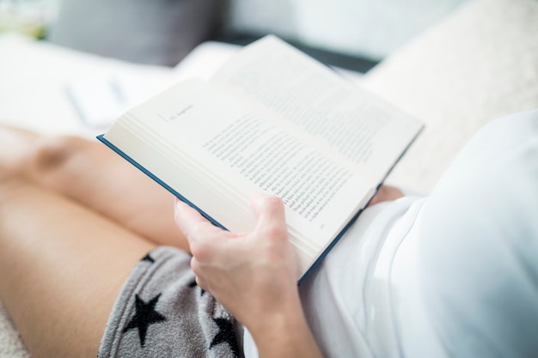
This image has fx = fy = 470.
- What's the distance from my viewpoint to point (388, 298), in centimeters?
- Looks like 32.4 centimeters.
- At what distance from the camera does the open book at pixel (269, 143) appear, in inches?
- Looks like 15.4 inches.
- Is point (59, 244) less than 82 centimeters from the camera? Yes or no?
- Yes.
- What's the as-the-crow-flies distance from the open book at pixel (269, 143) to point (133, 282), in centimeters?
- It's about 16.5 centimeters.
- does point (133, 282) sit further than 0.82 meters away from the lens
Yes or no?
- No.
